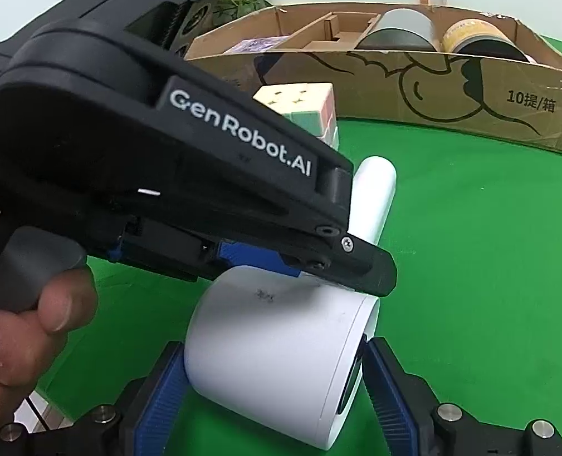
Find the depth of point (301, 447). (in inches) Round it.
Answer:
5 in
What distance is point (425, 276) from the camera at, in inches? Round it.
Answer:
7 in
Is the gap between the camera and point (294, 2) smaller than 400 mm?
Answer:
no
